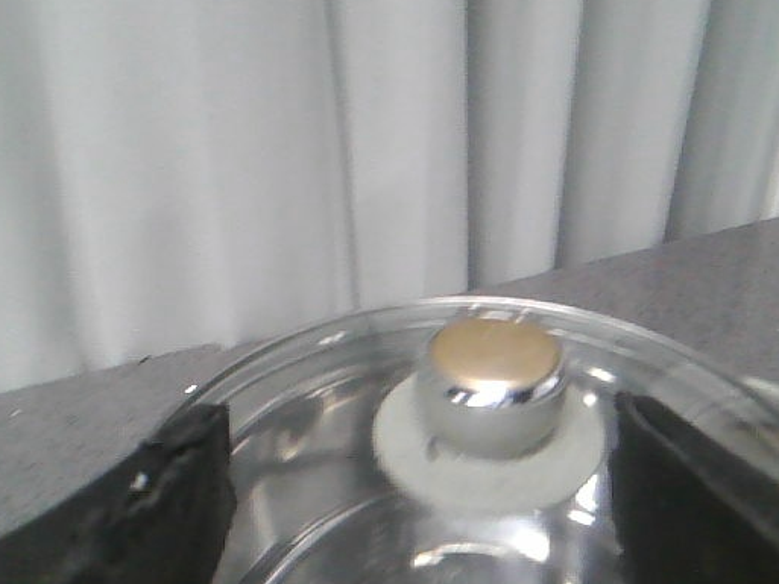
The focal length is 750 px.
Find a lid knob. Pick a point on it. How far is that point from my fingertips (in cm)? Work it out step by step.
Where the fingertips would meet: at (417, 487), depth: about 11.6 cm
Lid knob: at (491, 379), depth: about 19.9 cm
Forward = object depth - fingertip depth = 19.9 - 11.6 = 8.3 cm
Right of the fingertips: about 1.9 cm
Down from the fingertips: about -0.5 cm
Total distance = sqrt(forward^2 + right^2 + down^2) = sqrt(8.3^2 + 1.9^2 + (-0.5)^2) = 8.5 cm
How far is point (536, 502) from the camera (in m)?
0.196
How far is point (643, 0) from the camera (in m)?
0.603
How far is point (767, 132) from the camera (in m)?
0.717
